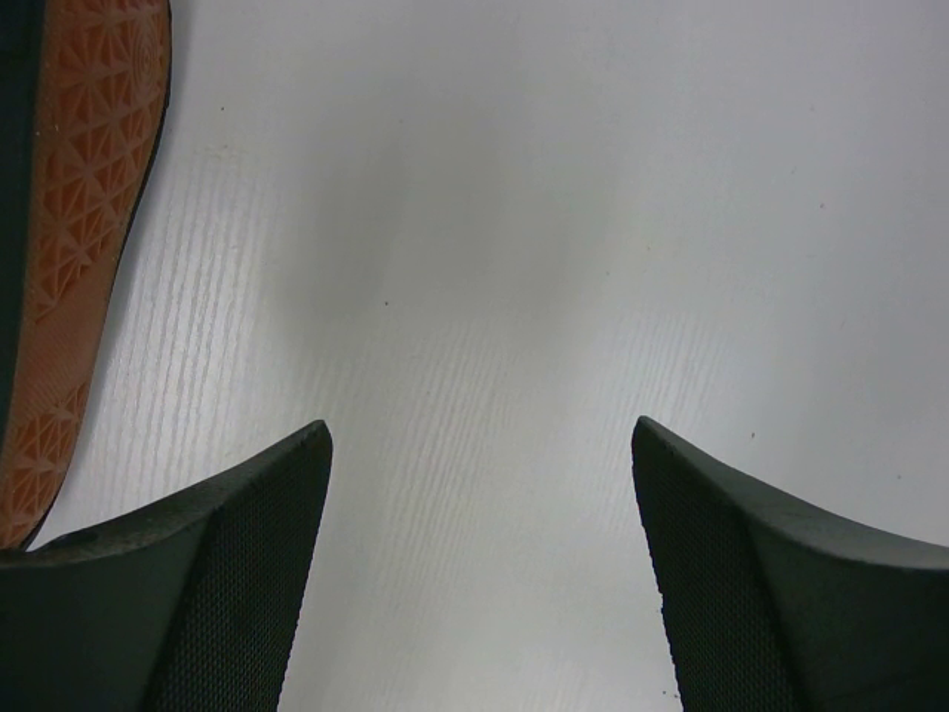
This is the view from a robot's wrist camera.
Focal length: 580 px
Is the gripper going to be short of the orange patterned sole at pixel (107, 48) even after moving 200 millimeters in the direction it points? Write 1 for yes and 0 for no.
0
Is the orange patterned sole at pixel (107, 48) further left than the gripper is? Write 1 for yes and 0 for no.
1
